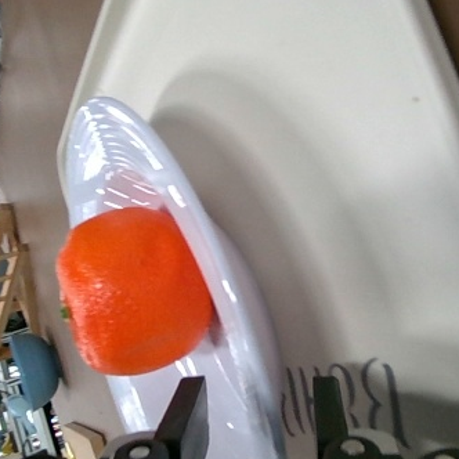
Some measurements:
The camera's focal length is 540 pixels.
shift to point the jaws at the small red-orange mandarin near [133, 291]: Left: 5.1 centimeters; up: 2.3 centimeters.
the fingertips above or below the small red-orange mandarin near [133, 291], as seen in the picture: Below.
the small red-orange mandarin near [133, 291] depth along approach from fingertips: 4.7 centimeters.
